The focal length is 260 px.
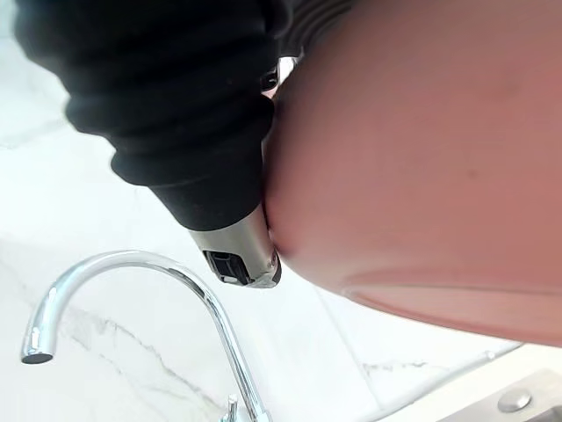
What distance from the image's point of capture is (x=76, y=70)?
0.04 m

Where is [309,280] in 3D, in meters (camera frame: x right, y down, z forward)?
(0.011, 0.018, 0.084)

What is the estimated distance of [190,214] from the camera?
2.44 inches

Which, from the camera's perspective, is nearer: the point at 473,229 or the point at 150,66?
the point at 150,66

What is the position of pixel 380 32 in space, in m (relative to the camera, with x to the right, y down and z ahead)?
(0.018, -0.031, 0.044)

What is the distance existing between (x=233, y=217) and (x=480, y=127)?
6.1 cm

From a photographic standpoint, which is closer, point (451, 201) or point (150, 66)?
point (150, 66)

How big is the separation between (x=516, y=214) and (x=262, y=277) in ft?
0.22

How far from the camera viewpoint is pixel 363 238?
0.06 metres

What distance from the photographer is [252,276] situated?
7.5cm

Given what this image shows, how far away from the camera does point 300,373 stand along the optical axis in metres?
0.42

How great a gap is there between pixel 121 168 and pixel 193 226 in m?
0.02

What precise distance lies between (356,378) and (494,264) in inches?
16.16

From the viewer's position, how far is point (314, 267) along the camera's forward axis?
77 mm

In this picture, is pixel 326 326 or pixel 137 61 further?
pixel 326 326

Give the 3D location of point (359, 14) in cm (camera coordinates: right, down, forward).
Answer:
(1.5, -3.5, 4.5)

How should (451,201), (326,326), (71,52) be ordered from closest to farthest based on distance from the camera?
(71,52) < (451,201) < (326,326)

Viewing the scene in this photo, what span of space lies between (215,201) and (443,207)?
2.27 inches

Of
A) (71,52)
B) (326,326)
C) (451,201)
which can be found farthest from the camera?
(326,326)

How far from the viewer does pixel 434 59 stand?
42 millimetres

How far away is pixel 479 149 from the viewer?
63 millimetres

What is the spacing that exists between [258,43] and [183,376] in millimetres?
493

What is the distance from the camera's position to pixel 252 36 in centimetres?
4.5
